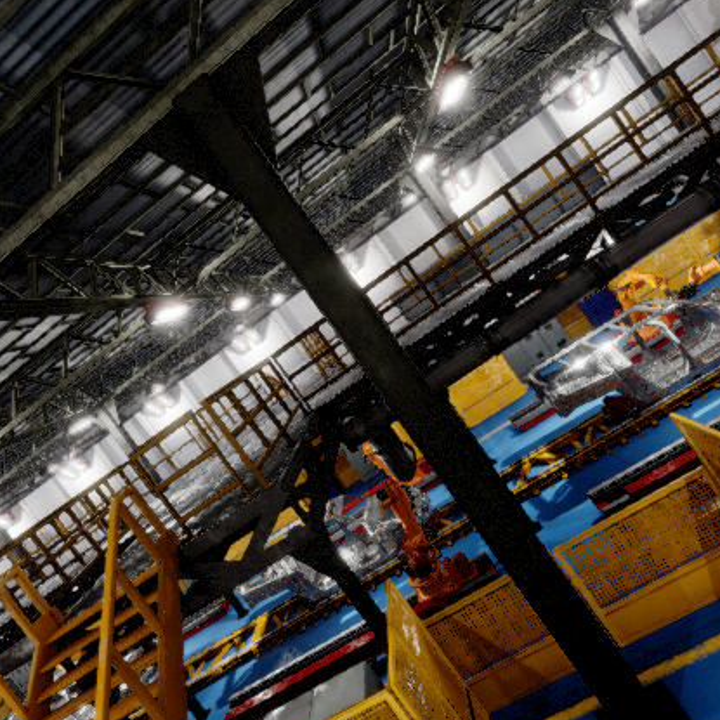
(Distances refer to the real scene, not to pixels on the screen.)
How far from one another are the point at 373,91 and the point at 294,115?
120 inches

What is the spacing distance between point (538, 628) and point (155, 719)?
15.7 feet

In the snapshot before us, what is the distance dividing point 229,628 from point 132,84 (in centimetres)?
1427

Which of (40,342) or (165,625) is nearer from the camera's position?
(165,625)

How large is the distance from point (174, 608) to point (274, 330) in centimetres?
3076

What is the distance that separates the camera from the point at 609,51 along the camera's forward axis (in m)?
33.9

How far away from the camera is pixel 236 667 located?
12.8m

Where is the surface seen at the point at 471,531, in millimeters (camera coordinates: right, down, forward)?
(2279, 3688, 12102)

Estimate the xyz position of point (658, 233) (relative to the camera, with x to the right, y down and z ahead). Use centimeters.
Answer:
(459, -196, 947)

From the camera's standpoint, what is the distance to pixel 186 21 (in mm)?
6232

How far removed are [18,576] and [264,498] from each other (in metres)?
3.64

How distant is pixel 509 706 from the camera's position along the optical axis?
24.1ft

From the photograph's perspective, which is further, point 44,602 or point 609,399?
point 609,399

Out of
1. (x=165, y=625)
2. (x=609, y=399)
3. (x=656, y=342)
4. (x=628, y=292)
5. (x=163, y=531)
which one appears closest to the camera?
(x=165, y=625)

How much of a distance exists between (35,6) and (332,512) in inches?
455

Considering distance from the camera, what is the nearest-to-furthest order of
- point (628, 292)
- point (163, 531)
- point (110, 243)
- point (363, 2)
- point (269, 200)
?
point (269, 200) → point (163, 531) → point (363, 2) → point (110, 243) → point (628, 292)

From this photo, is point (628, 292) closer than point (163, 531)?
No

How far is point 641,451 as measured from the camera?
11.1 meters

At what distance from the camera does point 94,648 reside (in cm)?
689

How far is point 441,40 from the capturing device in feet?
33.2

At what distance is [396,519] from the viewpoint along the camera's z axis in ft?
39.4

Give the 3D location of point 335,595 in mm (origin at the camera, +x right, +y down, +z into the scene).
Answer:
(-617, 5398, 12493)

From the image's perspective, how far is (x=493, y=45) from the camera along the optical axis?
12.4 m
